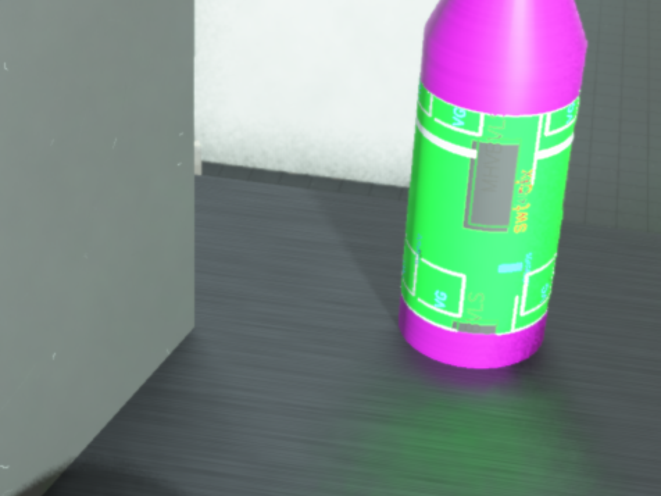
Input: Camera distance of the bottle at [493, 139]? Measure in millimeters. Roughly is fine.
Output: 529mm
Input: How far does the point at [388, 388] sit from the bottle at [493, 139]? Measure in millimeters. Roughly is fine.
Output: 100mm
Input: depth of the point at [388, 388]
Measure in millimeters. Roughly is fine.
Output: 563mm
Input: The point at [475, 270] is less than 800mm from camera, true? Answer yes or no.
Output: yes
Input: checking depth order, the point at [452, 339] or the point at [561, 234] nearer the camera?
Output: the point at [452, 339]
